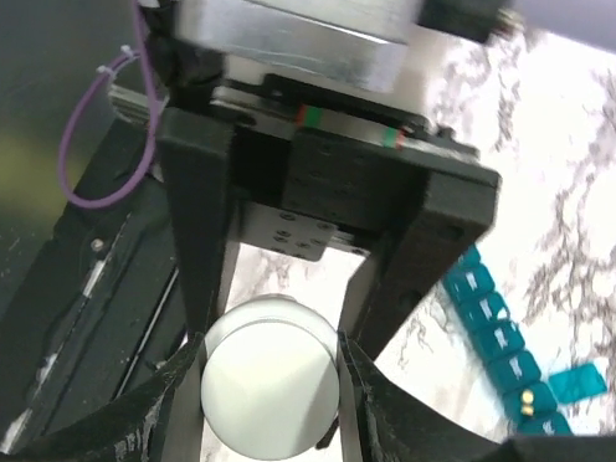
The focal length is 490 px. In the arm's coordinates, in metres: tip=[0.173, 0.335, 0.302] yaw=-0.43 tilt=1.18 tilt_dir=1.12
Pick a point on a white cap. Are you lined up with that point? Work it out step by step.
White cap: at (271, 379)
Going straight down, the gripper lands at: (272, 353)
Error right in the picture ~ 0.000 m
Error up in the picture ~ -0.009 m
Picture right, in the arm's axes = (cos(yaw), sin(yaw)) = (cos(-0.43), sin(-0.43)) = (0.909, -0.417)
Picture up, in the arm's axes = (-sin(yaw), cos(yaw)) = (0.417, 0.909)
Move = error right * picture right + error up * picture up = 0.000 * (0.909, -0.417) + (-0.009) * (0.417, 0.909) = (-0.004, -0.008) m
New position = tip + move = (0.173, 0.335) + (-0.004, -0.008) = (0.169, 0.327) m
Length of the move = sqrt((-0.004)**2 + (-0.008)**2) = 0.009 m
Lined up (within 0.02 m)? 0.009 < 0.02, so yes
